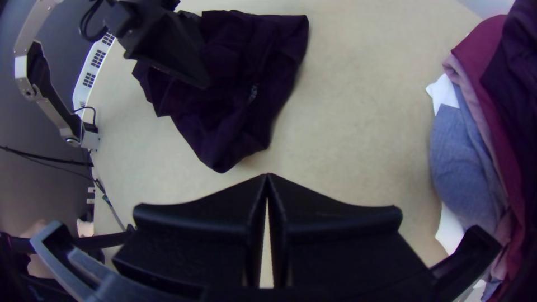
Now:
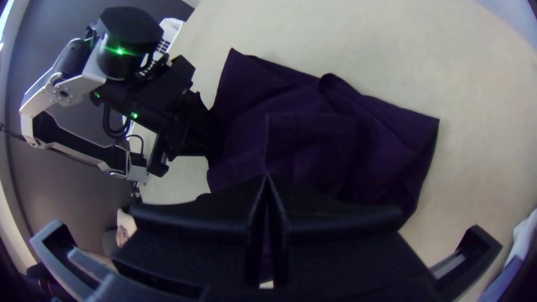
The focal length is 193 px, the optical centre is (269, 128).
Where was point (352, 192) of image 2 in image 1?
[246, 61]
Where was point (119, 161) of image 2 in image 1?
[77, 129]
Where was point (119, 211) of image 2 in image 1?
[78, 220]
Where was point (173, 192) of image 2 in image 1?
[121, 139]
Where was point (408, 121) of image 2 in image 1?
[281, 19]
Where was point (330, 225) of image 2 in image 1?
on the gripper
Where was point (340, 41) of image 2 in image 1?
out of view
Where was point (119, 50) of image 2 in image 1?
out of view
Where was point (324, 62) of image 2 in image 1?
[232, 8]
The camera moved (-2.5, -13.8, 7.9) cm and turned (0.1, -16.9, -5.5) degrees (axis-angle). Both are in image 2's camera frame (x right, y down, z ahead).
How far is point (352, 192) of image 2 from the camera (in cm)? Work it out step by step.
Same point in image 1: (246, 61)
Lens distortion: too large to triangulate
Depth by eye ~ 15.0 cm
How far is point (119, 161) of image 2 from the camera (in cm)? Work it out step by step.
Same point in image 1: (77, 129)
Lens distortion: too large to triangulate
Depth by eye ~ 39.5 cm
